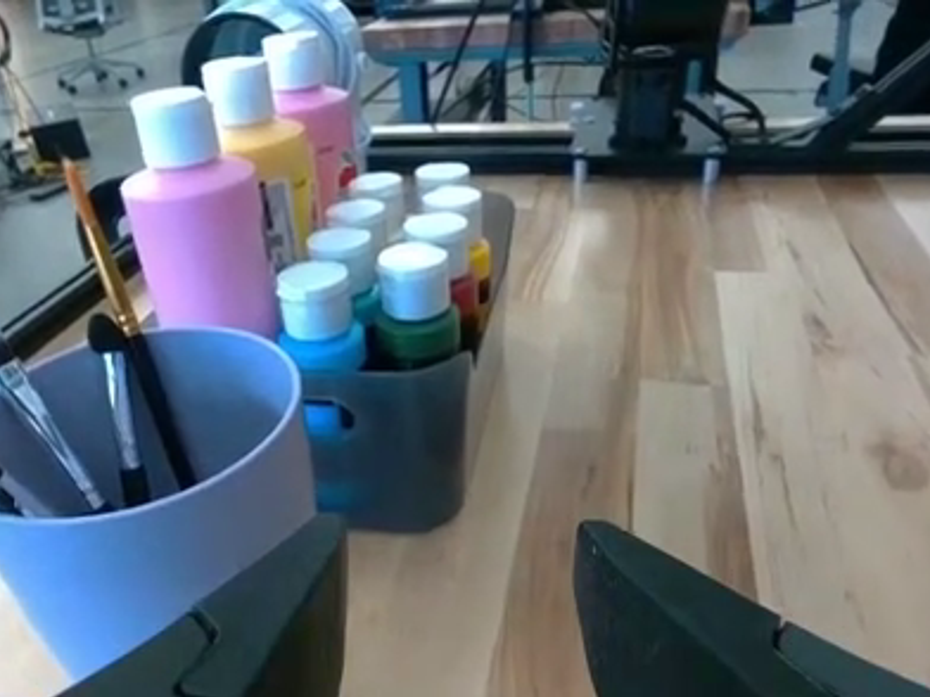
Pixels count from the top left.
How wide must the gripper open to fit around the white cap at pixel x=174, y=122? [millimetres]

27 millimetres

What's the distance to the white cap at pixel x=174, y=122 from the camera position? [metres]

0.263 metres

